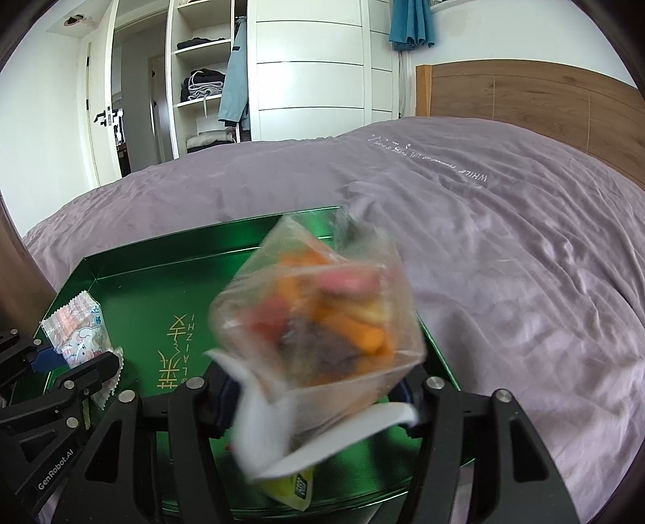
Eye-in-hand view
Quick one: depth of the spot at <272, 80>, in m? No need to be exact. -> Around 1.03 meters.
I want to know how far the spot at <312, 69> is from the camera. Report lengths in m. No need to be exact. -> It's about 1.03 meters away.
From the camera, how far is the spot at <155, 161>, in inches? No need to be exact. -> That's 97 inches.
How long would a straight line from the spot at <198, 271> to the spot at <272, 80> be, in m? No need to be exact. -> Looks like 1.31 meters.
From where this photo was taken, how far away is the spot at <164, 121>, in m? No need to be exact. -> Roughly 2.33 meters.
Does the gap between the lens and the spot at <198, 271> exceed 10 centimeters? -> Yes
